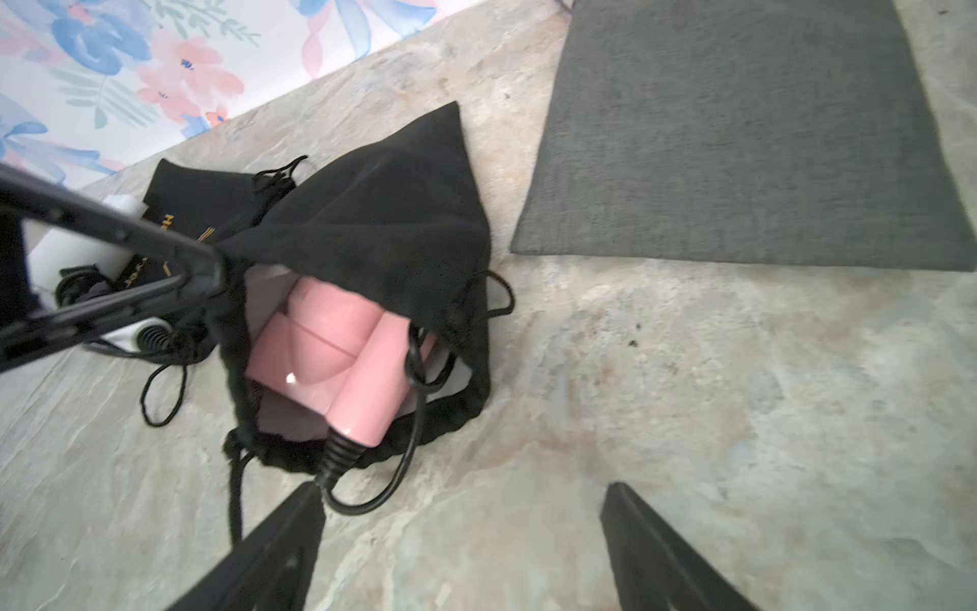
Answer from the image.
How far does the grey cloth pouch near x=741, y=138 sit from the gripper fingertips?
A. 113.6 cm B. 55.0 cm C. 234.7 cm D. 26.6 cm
D

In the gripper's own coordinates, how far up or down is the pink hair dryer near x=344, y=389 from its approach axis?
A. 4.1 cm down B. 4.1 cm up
A

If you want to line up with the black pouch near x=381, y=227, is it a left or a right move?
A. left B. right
A

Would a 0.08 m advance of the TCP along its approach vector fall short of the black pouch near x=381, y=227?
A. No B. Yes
B

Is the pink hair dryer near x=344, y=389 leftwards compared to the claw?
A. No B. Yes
B

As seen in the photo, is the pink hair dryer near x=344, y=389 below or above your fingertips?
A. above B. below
A

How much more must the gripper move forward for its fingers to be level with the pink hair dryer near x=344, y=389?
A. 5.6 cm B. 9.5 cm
B

